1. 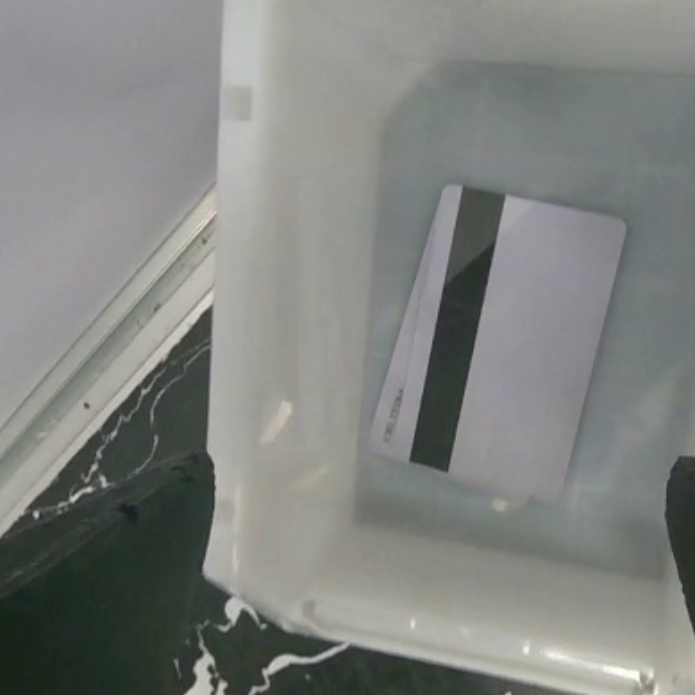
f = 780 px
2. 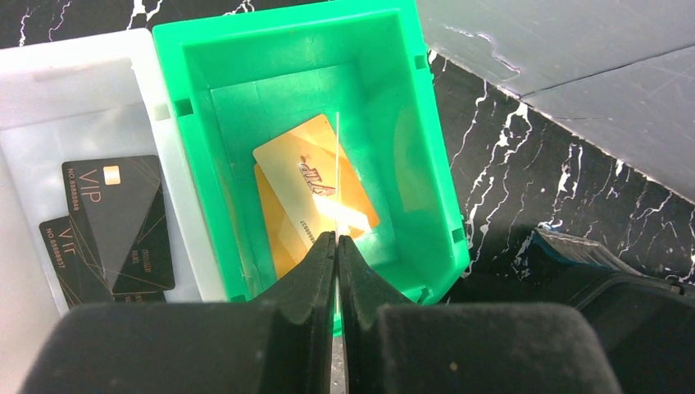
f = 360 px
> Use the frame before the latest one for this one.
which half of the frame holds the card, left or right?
right
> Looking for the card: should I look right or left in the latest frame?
left
